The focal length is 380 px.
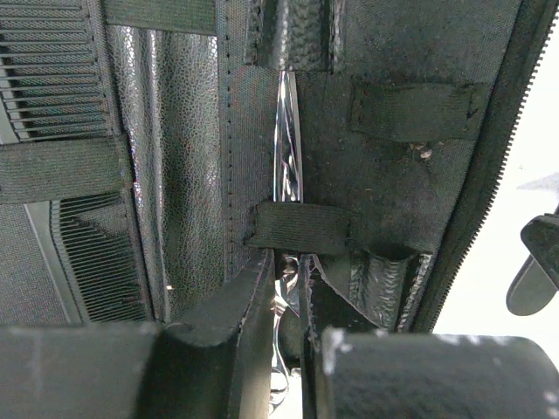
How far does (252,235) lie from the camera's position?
0.144 meters

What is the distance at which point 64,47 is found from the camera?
107 mm

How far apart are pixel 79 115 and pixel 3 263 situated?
5.9 centimetres

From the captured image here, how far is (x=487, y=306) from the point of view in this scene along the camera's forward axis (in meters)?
0.169

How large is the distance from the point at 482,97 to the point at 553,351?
14.7 cm

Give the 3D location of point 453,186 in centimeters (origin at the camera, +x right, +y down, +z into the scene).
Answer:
(6.4, -0.8, 13.4)

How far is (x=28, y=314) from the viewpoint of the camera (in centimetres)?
14.3

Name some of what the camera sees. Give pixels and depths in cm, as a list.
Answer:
- elastic strap (300,227): 14.0 cm
- silver scissors (286,148): 13.0 cm
- open black zip case (422,52): 11.4 cm

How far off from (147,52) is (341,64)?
0.058m

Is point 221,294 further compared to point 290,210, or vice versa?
point 290,210

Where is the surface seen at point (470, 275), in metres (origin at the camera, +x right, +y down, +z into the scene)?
(0.084, 0.029, 0.161)

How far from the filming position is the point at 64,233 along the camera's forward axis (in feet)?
0.430

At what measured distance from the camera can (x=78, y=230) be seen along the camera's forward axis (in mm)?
132

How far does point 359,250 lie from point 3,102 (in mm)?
123

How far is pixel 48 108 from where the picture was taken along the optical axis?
0.367ft

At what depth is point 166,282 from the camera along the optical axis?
0.153 m

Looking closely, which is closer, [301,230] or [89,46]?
[89,46]

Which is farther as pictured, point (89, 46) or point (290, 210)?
point (290, 210)
